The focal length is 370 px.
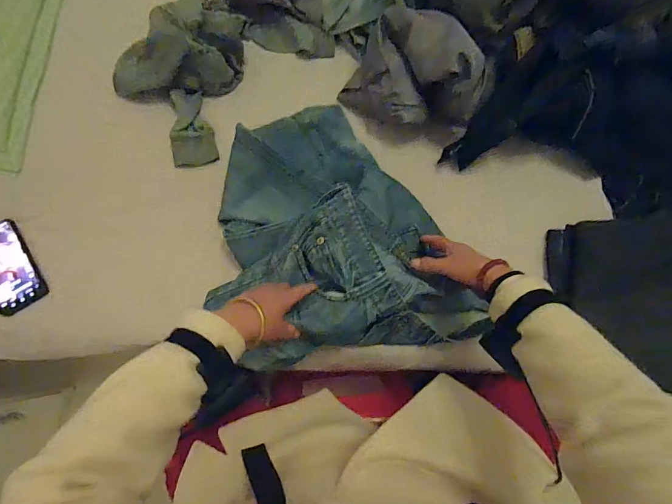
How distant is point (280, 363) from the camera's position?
1.833ft

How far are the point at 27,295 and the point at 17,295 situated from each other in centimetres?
1.6

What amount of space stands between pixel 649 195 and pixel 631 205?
3.1 centimetres

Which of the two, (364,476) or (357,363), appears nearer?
(364,476)

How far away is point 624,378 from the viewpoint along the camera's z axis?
0.327 m

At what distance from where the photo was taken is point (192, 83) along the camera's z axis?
0.662m

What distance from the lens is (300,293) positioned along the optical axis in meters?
0.514

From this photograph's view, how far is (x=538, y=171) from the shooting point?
642 millimetres

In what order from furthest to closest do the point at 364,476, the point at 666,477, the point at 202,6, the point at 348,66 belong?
the point at 348,66 > the point at 202,6 > the point at 364,476 > the point at 666,477

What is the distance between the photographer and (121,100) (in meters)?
0.668

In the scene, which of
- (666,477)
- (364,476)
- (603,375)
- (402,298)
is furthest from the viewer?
(402,298)

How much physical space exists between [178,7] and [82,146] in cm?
29.4

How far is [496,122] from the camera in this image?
2.074ft

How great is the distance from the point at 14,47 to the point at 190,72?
0.305 metres

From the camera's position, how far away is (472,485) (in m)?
0.444

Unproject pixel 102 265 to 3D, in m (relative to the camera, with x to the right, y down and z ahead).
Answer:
(-0.442, 0.025, 0.681)

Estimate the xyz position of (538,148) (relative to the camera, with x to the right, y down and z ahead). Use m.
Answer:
(0.342, -0.174, 0.629)

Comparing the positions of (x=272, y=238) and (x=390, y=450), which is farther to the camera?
(x=272, y=238)

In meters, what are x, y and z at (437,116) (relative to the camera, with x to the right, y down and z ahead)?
(0.170, -0.228, 0.624)

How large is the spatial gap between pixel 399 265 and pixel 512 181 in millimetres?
284

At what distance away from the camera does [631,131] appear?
0.641 meters

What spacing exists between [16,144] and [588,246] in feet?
3.347

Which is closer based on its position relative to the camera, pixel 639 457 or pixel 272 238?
pixel 639 457
